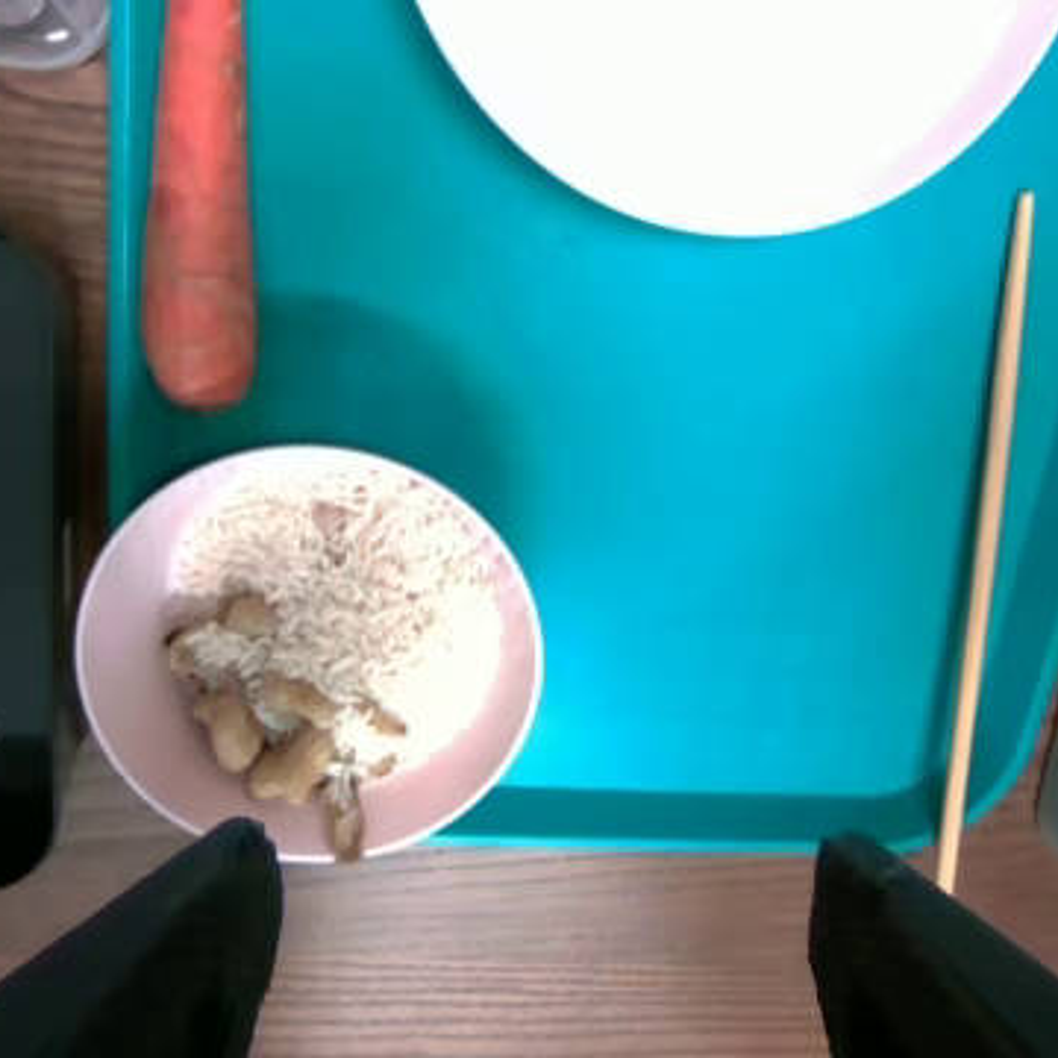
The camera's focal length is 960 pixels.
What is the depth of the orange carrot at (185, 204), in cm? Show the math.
Physical span ≈ 2.3 cm
Edge pixels: (151, 204), (248, 204)
Span in pixels = 248 - 151 = 97 px
Distance from the camera = focal length * physical span / span in pixels = 960 * 2.3 / 97 = 22.8 cm
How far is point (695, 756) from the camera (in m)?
0.328
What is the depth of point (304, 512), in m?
0.274
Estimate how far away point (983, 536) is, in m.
0.307
